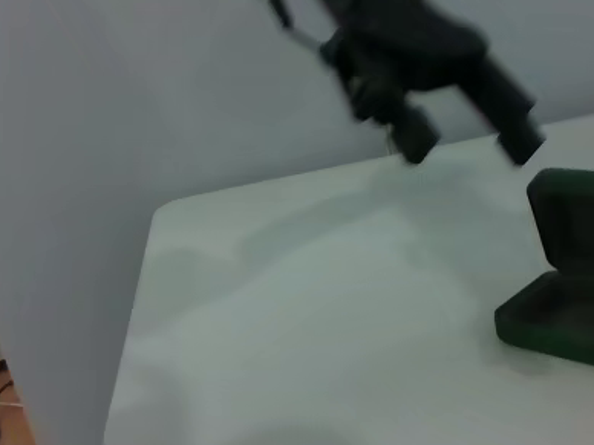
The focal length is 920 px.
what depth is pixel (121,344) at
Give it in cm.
82.3 centimetres
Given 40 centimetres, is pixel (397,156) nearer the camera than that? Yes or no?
No
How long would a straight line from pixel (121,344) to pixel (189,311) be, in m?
0.280 metres
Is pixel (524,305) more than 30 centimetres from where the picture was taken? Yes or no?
Yes
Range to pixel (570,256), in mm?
508 millimetres
